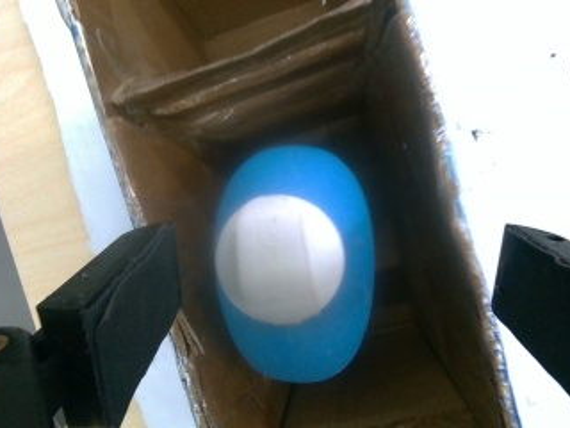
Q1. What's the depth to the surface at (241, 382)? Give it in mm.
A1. Approx. 163 mm

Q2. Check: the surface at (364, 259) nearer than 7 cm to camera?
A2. No

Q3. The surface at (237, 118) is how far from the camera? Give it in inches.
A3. Approx. 7.8 in

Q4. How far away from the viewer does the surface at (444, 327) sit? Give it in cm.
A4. Approx. 16.5 cm

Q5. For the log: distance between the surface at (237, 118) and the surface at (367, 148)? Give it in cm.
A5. Approx. 10.9 cm

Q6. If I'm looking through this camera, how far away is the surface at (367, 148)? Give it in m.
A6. Approx. 0.271 m

